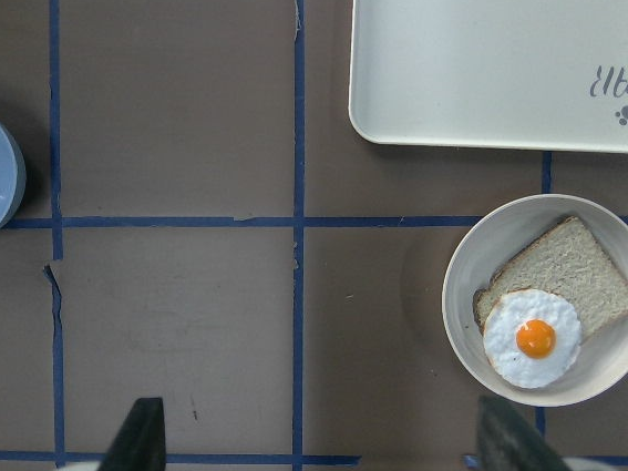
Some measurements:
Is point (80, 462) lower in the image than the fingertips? Yes
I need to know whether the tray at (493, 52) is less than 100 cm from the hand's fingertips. Yes
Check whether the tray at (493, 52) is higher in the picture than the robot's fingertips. Yes
